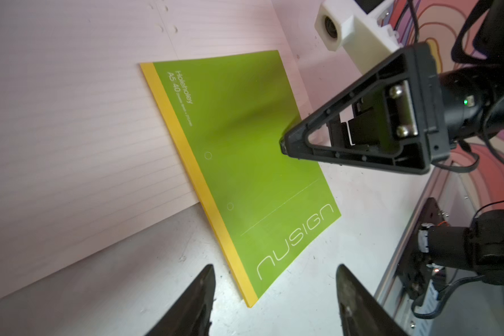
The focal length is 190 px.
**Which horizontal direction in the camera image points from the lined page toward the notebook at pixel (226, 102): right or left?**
right

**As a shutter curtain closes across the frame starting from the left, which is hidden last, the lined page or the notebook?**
the notebook

